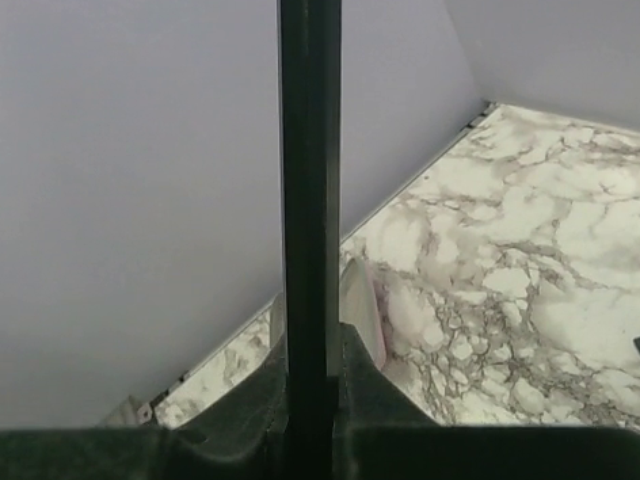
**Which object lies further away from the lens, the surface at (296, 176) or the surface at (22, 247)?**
The surface at (22, 247).

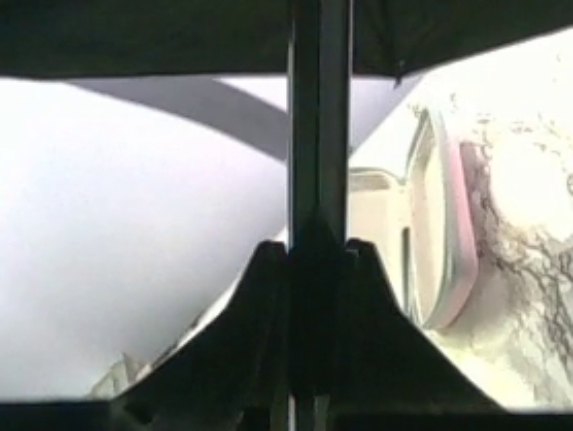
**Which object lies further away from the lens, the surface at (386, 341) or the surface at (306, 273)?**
The surface at (306, 273).

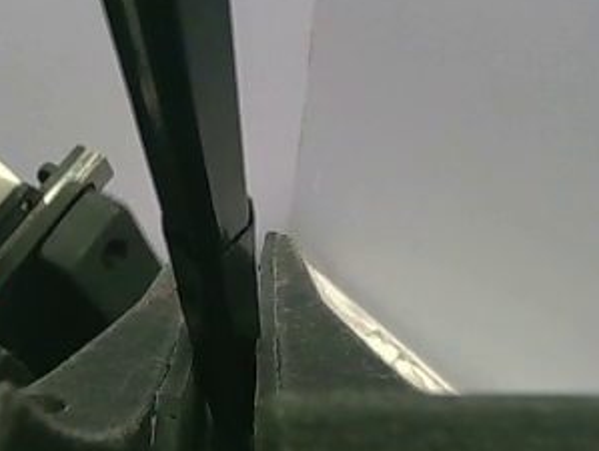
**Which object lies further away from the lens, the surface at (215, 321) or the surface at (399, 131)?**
The surface at (399, 131).

